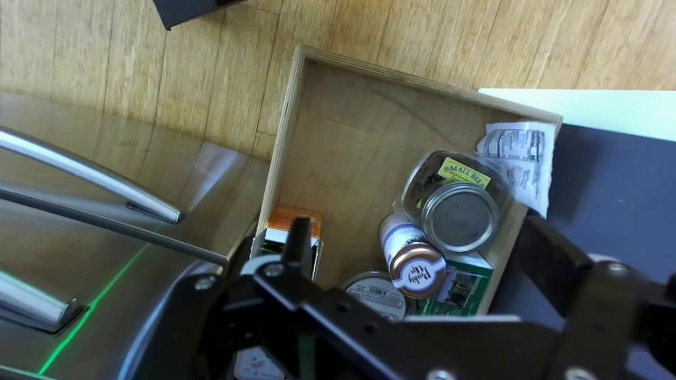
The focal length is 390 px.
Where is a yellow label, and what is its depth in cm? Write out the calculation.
Position in the image: (456, 172)
Edge pixels: (441, 165), (485, 186)
Apparent span = √((485 − 441)² + (186 − 165)²) = 49 px
Physical span ≈ 6.1 cm
Distance = focal length × physical span ÷ apparent span = 390 × 6.1 ÷ 49 = 48.6 cm
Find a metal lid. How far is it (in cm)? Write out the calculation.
Position in the image: (458, 218)
Edge pixels: (433, 244), (486, 191)
Apparent span = √((486 − 433)² + (244 − 191)²) = 75 px
Physical span ≈ 8.6 cm
Distance = focal length × physical span ÷ apparent span = 390 × 8.6 ÷ 75 = 44.7 cm
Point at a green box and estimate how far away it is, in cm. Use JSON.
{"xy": [456, 301], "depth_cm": 52.5}
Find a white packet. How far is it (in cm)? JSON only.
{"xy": [517, 143], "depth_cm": 47.3}
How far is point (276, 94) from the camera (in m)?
1.06
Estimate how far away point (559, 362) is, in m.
0.07
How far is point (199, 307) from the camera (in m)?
0.10
